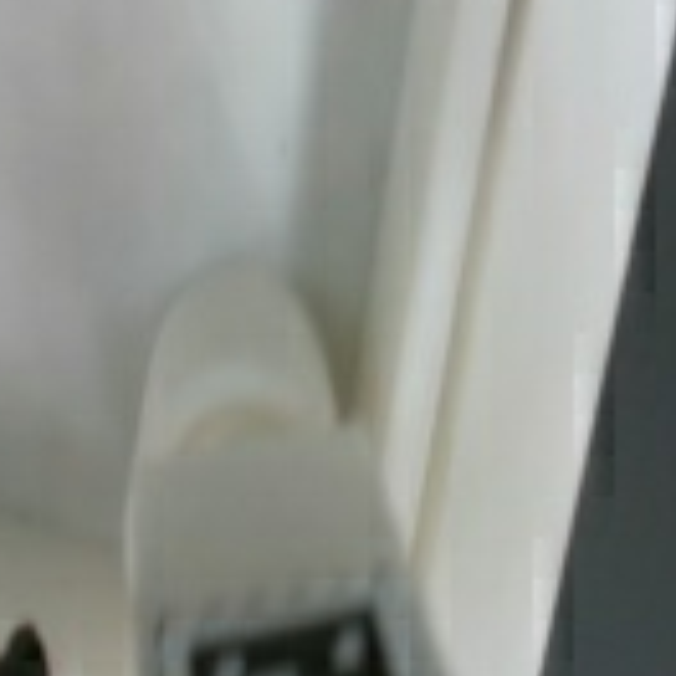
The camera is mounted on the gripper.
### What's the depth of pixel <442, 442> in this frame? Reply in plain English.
It's roughly 12.1cm from the lens.

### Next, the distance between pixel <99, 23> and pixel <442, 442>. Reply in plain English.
Straight line: 6.6cm.

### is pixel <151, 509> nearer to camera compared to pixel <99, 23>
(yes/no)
Yes.

